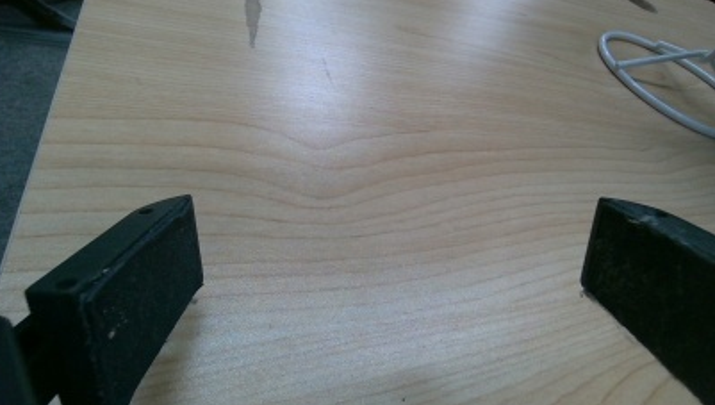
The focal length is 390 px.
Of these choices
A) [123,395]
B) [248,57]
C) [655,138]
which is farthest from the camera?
[655,138]

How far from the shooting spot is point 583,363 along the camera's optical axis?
0.13 metres

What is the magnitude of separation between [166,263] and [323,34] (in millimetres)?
169

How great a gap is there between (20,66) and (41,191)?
1.27m

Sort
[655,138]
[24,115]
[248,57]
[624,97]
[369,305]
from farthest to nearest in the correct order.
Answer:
[24,115]
[624,97]
[655,138]
[248,57]
[369,305]

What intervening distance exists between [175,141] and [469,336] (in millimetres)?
120

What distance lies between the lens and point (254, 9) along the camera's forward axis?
20.2 cm

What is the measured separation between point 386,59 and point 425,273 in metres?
0.13

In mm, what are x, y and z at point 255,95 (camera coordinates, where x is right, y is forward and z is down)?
(-43, 162, -45)

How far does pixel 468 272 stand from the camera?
0.458 ft

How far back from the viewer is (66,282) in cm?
5.5

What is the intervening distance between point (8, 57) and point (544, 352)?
142.0 cm

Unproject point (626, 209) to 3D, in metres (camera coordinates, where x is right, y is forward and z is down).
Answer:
(0.049, 0.071, 0.001)

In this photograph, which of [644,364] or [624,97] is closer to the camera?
[644,364]

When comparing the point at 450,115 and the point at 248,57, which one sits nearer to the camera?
the point at 248,57

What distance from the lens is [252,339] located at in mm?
104

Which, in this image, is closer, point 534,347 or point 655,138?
point 534,347

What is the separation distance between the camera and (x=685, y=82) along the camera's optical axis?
1.104 ft

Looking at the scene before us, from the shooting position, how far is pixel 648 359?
139mm

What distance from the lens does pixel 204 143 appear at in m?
0.14

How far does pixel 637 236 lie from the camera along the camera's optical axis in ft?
0.22

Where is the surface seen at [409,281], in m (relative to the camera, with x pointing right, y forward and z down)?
(0.017, 0.130, 0.026)

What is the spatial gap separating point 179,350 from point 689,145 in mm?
324
